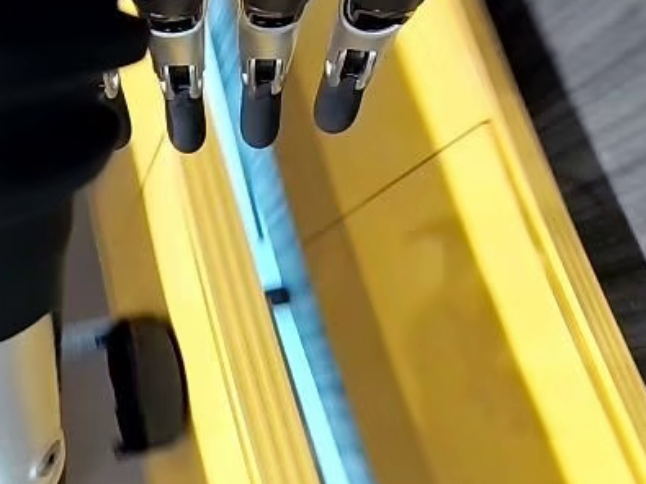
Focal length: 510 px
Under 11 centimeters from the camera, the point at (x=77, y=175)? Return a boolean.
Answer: true
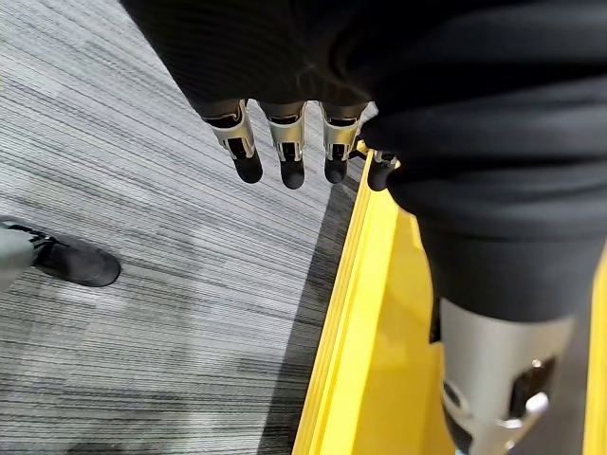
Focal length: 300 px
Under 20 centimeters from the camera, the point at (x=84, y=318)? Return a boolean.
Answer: false
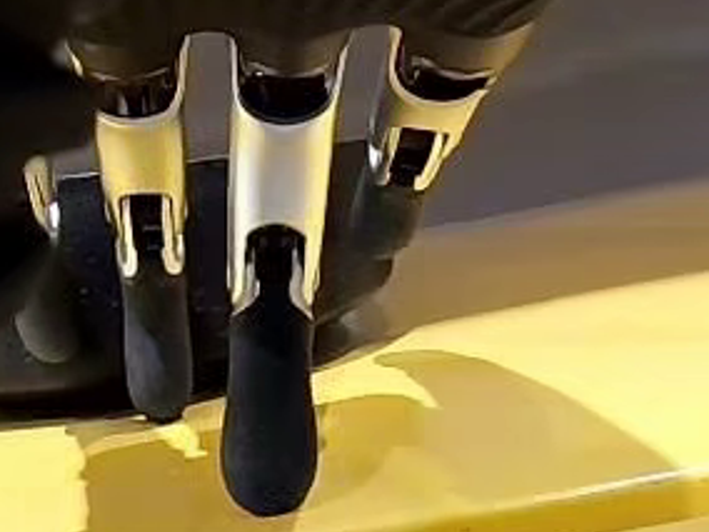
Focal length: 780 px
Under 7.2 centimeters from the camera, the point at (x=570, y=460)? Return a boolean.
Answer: false
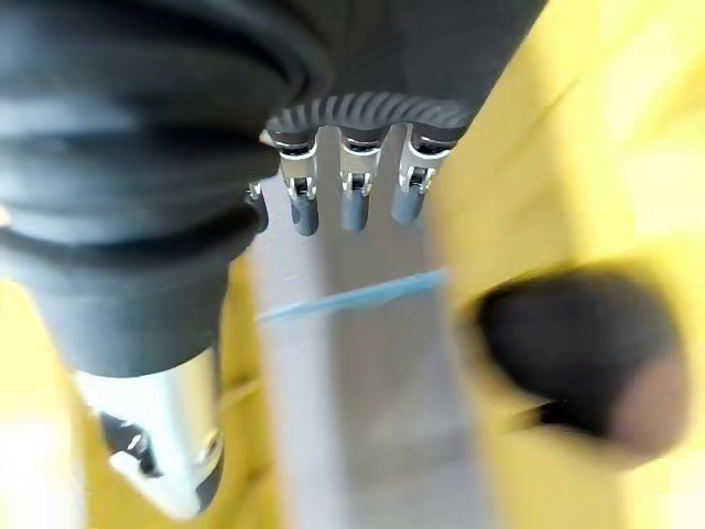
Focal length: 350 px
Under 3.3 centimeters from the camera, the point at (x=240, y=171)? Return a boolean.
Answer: false
